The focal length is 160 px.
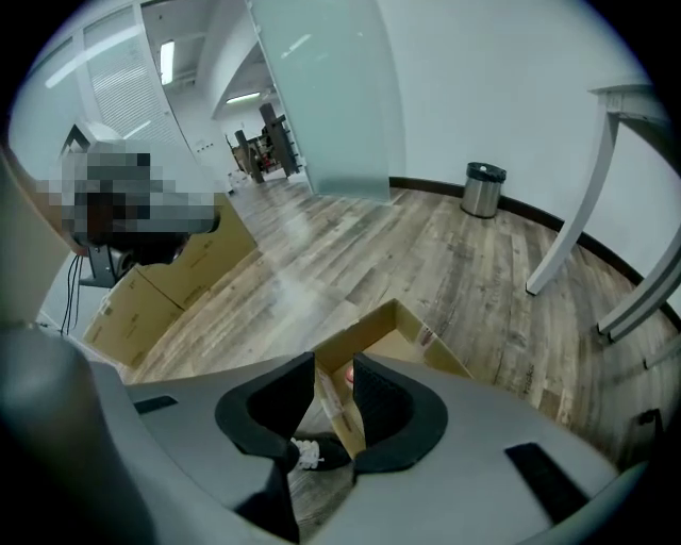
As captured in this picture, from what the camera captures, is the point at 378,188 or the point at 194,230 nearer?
the point at 194,230

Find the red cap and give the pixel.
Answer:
(350, 376)

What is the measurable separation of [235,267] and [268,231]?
0.408 meters

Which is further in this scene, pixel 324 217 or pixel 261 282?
pixel 324 217

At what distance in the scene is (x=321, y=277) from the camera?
0.755 metres

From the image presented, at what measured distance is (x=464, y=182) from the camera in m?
0.890

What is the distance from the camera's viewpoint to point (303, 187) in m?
1.871

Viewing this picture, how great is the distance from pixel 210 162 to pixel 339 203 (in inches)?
158.06

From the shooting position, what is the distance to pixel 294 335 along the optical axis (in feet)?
1.910

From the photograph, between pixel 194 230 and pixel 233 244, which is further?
pixel 233 244

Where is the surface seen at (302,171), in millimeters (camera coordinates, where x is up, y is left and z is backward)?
(1531, 548, -2196)

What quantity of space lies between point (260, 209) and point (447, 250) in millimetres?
1916

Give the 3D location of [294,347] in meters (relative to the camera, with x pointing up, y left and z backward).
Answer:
(-0.277, 0.163, -0.550)

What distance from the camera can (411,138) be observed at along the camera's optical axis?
0.926 meters

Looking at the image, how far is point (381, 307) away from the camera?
0.410 meters

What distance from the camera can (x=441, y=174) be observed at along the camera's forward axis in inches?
38.14

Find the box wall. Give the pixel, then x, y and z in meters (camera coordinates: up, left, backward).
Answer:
(394,325), at (-0.170, -0.178, -0.488)

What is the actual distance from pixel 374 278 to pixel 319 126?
125.2cm

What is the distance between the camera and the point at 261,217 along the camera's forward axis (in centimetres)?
152.3
